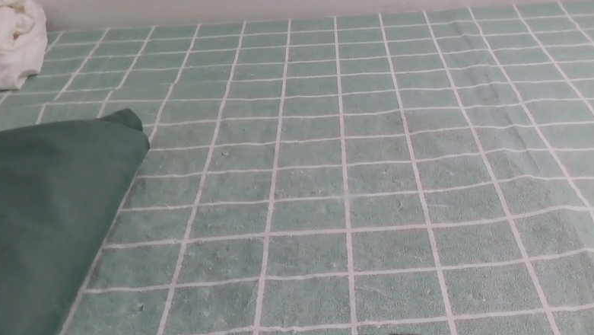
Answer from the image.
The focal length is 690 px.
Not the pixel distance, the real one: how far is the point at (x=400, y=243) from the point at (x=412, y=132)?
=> 13.7 cm
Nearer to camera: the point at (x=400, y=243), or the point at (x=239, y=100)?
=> the point at (x=400, y=243)
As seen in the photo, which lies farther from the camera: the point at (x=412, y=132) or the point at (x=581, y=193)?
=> the point at (x=412, y=132)
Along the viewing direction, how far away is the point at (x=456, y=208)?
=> 41.2 cm
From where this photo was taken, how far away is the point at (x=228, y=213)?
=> 43.2 cm
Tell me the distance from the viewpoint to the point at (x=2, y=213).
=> 37.5 cm
